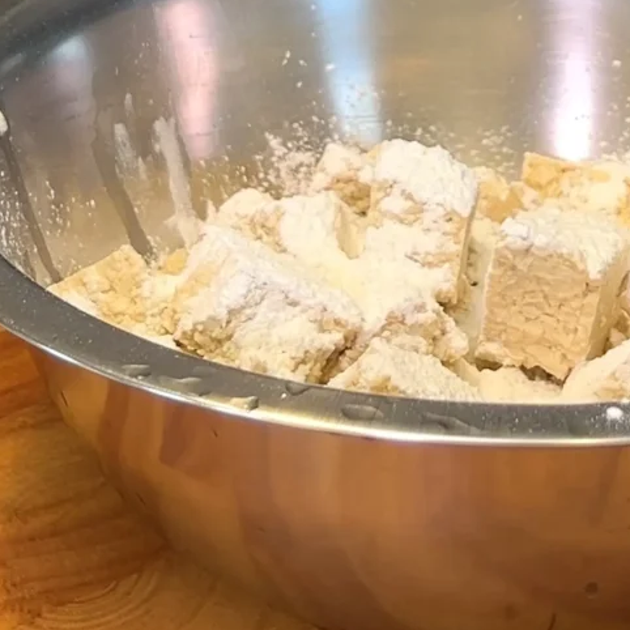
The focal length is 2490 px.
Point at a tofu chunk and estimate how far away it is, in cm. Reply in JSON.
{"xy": [259, 310], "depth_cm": 56.4}
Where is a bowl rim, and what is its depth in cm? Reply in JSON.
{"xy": [520, 426], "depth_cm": 46.9}
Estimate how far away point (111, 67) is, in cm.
63.7
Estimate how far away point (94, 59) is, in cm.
63.0
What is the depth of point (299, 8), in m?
0.672
